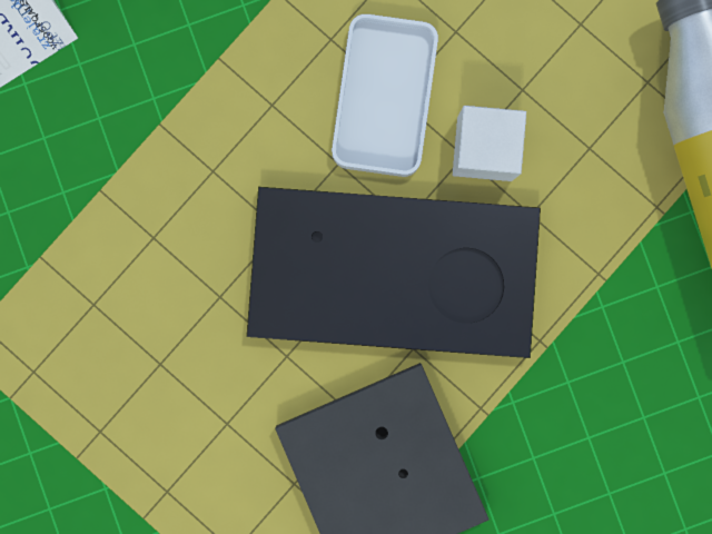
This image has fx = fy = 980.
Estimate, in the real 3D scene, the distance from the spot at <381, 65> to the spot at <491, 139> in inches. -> 2.8in.
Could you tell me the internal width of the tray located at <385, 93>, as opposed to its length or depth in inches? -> 1.6in.
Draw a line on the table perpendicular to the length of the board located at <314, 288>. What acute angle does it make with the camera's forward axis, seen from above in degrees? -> 4 deg.
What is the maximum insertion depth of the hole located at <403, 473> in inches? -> 0.2in.
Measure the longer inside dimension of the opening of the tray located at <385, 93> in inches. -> 2.8in.
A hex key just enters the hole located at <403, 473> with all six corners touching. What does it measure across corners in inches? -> 0.2in.
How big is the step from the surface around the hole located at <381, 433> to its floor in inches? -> 0.4in.
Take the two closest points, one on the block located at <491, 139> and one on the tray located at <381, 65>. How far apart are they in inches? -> 0.6in.
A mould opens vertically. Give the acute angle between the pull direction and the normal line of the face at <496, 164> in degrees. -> 1 deg.
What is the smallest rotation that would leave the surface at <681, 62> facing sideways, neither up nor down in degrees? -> 26 deg.
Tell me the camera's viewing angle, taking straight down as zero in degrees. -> 2 deg.
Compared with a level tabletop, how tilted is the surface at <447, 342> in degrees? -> 0 deg.
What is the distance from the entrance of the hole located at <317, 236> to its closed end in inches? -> 0.2in.
